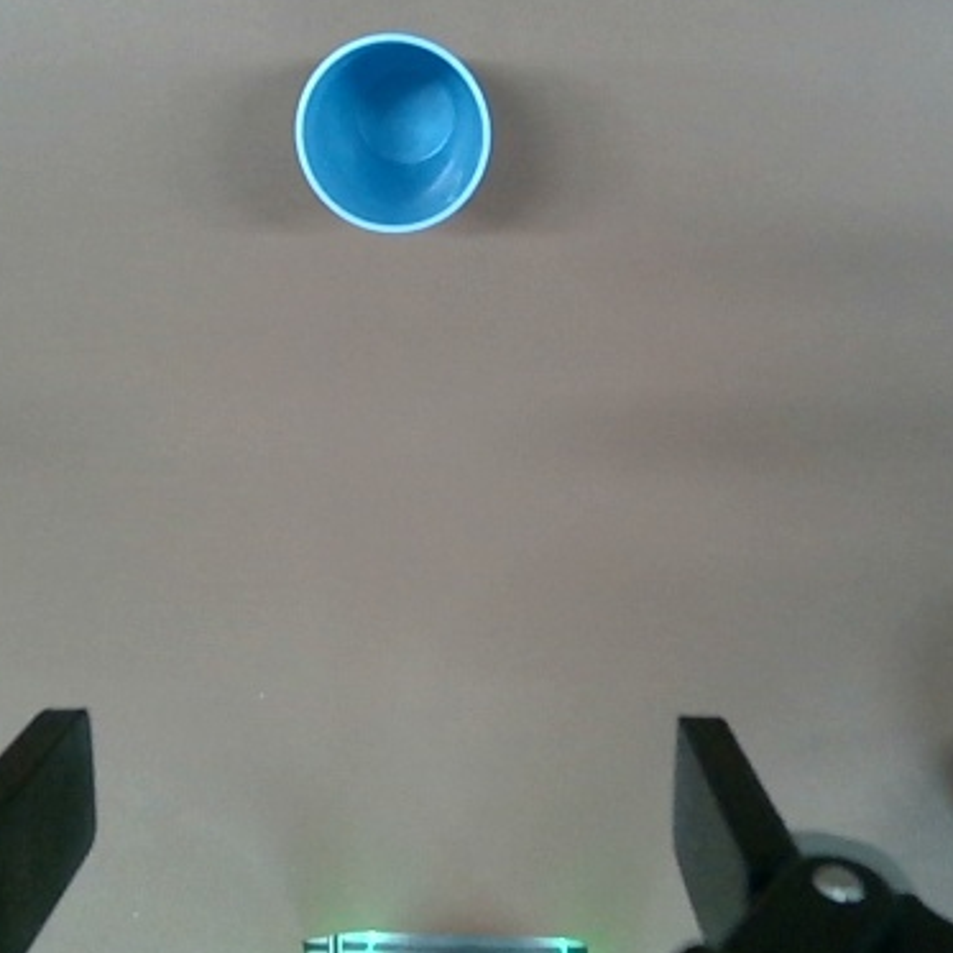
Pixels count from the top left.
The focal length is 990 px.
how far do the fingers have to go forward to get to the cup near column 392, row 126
350 mm.
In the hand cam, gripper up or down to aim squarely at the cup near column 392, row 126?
Up.
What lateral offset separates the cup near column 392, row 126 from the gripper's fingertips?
19 mm to the left.
